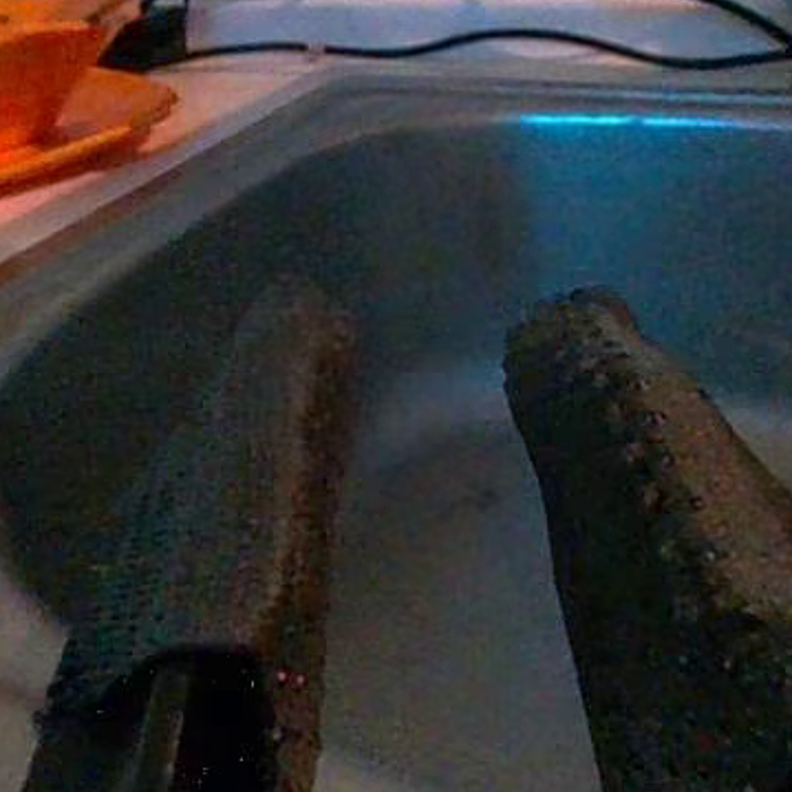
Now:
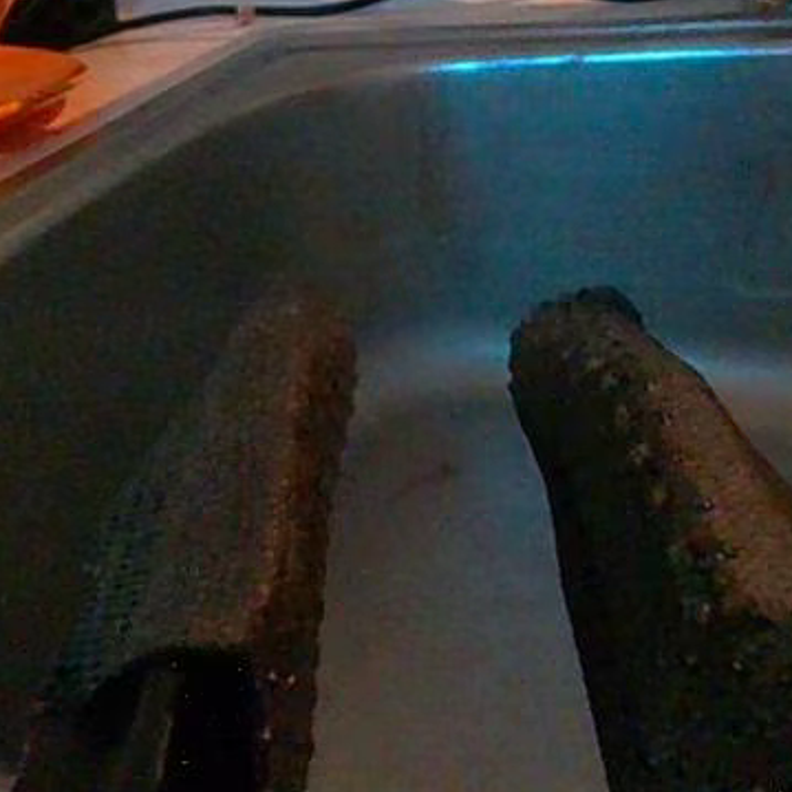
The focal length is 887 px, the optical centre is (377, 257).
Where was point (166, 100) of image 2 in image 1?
[252, 132]
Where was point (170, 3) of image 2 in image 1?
[242, 35]
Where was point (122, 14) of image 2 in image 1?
[193, 42]
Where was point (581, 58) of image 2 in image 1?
[640, 120]
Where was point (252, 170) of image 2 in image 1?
[329, 204]
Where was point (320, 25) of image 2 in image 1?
[389, 68]
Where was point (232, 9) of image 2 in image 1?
[303, 46]
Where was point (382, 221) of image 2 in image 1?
[442, 258]
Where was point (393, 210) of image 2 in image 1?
[453, 249]
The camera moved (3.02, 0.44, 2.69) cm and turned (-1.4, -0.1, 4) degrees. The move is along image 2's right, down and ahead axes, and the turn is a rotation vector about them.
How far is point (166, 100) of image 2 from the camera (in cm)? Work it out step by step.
Same point in image 1: (252, 132)
Lens distortion: small
With the camera's turn undone = (252, 132) rotated by (1.4, 0.1, -4) degrees = (244, 119)
Parallax in x = 244 - 166 = 78 px
Pixels from centre = 244 - 377 = -133 px
Depth = (focal length * move right - pixels from centre * move ahead) / parallax = (887 * 3.02 - (-133) * 2.69) / 78 = (2678.74 - (-357.77)) / 78 = 3036.51 / 78 = 38.9 cm
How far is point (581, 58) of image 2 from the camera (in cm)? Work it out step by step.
Same point in image 1: (640, 120)
Lens distortion: small
With the camera's turn undone = (640, 120) rotated by (1.4, 0.1, -4) degrees = (632, 79)
Parallax in x = 632 - 581 = 51 px
Pixels from centre = 632 - 377 = 255 px
Depth = (focal length * move right - pixels from centre * move ahead) / parallax = (887 * 3.02 - 255 * 2.69) / 51 = (2678.74 - 685.95) / 51 = 1992.79 / 51 = 39.1 cm
